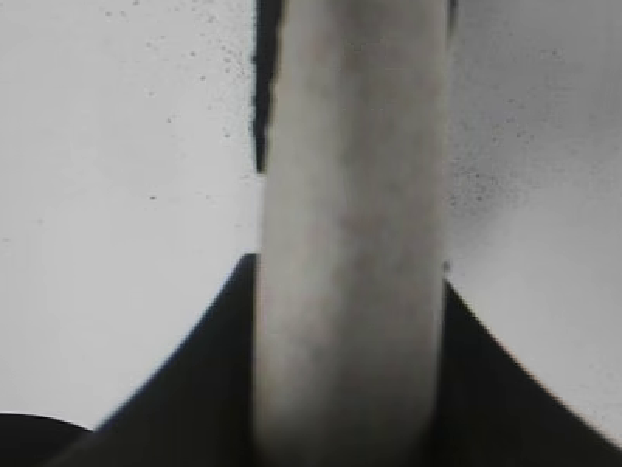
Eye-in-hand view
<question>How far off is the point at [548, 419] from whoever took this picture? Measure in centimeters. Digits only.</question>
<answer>7.6</answer>
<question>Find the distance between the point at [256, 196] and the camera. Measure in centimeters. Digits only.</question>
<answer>22.2</answer>
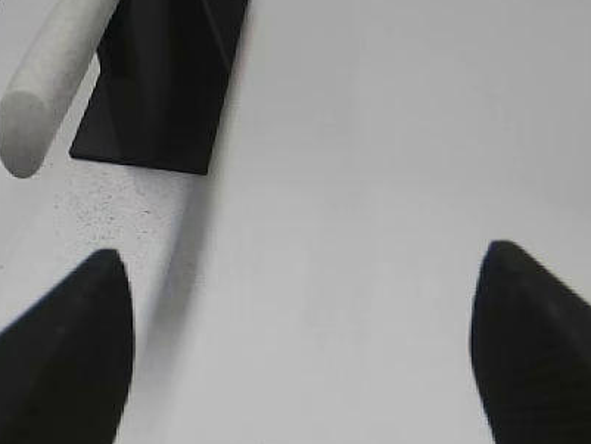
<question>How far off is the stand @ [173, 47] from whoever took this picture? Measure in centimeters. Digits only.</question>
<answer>40.6</answer>
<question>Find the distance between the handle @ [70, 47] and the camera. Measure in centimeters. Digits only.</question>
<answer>26.1</answer>
